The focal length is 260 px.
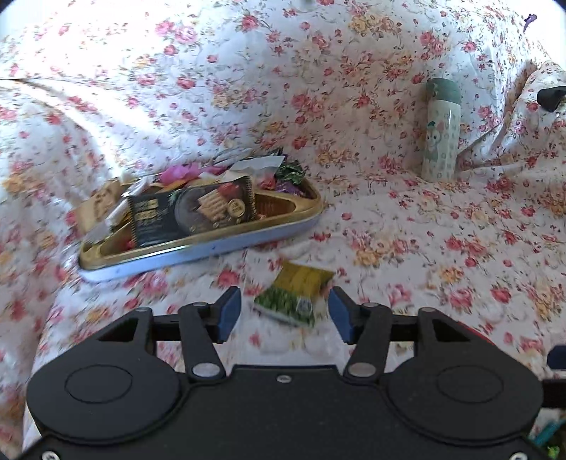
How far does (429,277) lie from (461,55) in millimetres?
394

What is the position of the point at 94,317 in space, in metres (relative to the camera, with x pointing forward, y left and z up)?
(0.203, 0.192, -0.087)

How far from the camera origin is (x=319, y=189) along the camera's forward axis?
0.382m

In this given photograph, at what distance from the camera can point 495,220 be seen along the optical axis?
0.971ft

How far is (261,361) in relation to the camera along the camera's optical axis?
0.592ft

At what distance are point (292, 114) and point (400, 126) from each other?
8.35 inches

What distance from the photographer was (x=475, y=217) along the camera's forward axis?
0.310 meters

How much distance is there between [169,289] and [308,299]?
138mm

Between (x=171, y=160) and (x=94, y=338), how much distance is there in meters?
0.390

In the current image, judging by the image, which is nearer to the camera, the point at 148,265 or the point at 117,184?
the point at 148,265

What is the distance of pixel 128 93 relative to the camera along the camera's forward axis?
0.985ft

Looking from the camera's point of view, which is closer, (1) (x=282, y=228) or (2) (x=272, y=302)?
(2) (x=272, y=302)

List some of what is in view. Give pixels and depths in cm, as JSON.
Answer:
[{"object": "black cracker pack", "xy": [193, 212], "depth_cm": 26.0}, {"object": "yellow-green snack packet", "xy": [295, 294], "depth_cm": 20.6}, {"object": "pale green flask", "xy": [442, 131], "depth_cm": 37.0}]

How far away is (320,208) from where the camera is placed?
0.292 meters

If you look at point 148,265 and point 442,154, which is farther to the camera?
point 442,154

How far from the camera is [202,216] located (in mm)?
261

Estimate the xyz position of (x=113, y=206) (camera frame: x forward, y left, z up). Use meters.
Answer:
(0.308, 0.237, 0.034)

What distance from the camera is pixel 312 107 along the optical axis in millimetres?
382
